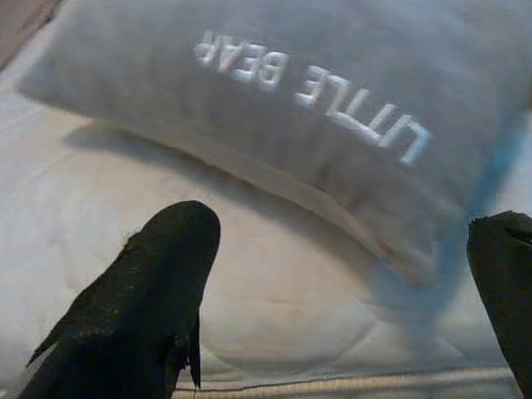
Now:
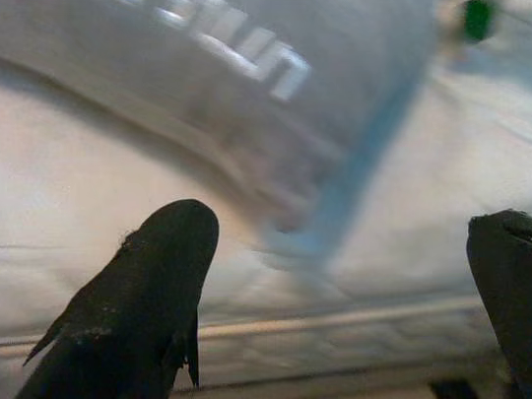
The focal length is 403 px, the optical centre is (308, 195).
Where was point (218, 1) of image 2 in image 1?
[346, 82]
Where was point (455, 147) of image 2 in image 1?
out of view
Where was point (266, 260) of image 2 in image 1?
[377, 315]
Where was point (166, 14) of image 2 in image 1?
[300, 96]
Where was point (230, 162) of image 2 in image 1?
[354, 221]
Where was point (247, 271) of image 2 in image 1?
[359, 325]
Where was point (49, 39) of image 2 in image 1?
[196, 122]
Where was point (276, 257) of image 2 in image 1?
[386, 312]
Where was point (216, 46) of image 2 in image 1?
[345, 121]
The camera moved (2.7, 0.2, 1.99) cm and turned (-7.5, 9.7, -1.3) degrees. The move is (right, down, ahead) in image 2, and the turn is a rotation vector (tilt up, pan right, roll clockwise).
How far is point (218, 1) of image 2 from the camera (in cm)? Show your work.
Match in image 1: (346, 82)
Lens distortion: small
With the camera's turn undone = (346, 82) rotated by (7.5, -9.7, 1.3) degrees = (281, 23)
Disparity in x = 281 - 218 = 63 px
Pixels from centre = 281 - 308 = -27 px
Depth = (focal length * move right - pixels from centre * move ahead) / disparity = (403 * 2.7 - (-27) * 1.99) / 63 = (1088.1 - (-53.73)) / 63 = 1141.83 / 63 = 18.1 cm
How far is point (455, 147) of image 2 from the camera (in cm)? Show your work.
Match in image 1: out of view, so can't triangulate
Estimated depth: about 30.5 cm
